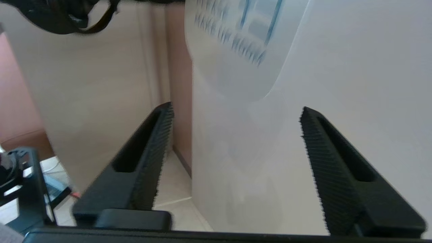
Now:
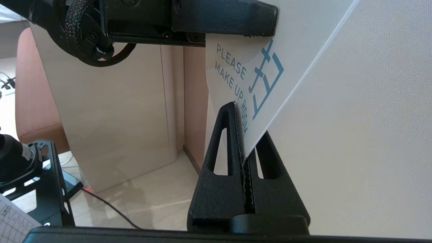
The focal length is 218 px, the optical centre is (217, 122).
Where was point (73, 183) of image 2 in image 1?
[61, 189]
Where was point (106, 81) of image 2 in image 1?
[89, 84]
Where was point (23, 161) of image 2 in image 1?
[3, 170]
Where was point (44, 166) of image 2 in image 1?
[24, 175]
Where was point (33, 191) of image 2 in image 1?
[16, 199]
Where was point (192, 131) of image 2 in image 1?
[181, 130]
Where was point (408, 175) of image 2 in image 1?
[381, 168]
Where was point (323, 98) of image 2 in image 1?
[301, 96]
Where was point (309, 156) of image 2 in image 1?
[291, 153]
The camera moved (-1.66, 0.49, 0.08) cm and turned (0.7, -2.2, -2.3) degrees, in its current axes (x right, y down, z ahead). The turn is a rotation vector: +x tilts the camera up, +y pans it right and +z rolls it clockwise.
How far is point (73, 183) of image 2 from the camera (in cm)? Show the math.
Same point in image 1: (61, 189)
Lens distortion: small
With the camera's turn undone = (61, 189) rotated by (-0.7, 2.2, 2.3) degrees = (70, 184)
Disparity in x = 70 - 73 = -3 px, too small to triangulate
Depth by eye ≈ 101.2 cm
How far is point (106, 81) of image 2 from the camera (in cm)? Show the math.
Same point in image 1: (89, 84)
Lens distortion: small
With the camera's turn undone = (89, 84) rotated by (-0.7, 2.2, 2.3) degrees = (102, 83)
Disparity in x = 102 - 106 = -4 px, too small to triangulate
Depth by eye ≈ 73.5 cm
